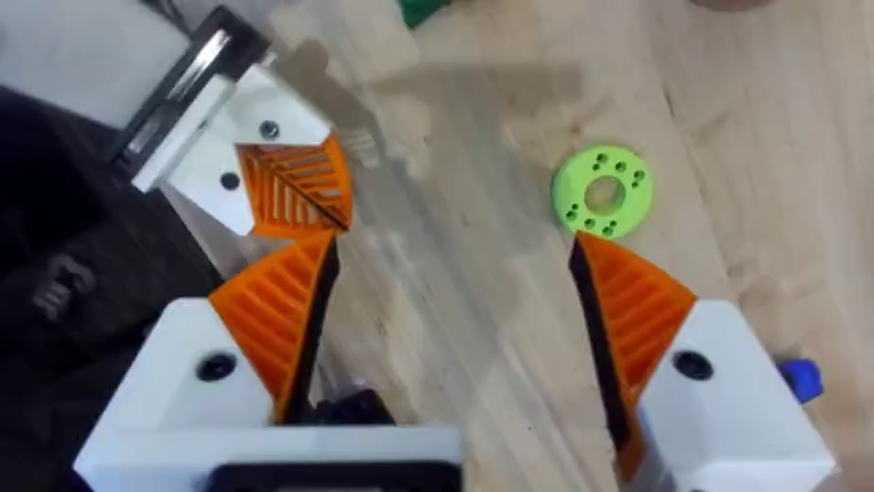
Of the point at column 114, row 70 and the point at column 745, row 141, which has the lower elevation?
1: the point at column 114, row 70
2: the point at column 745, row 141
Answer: 2
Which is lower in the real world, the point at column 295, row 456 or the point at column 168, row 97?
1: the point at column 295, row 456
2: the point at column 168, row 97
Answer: 2
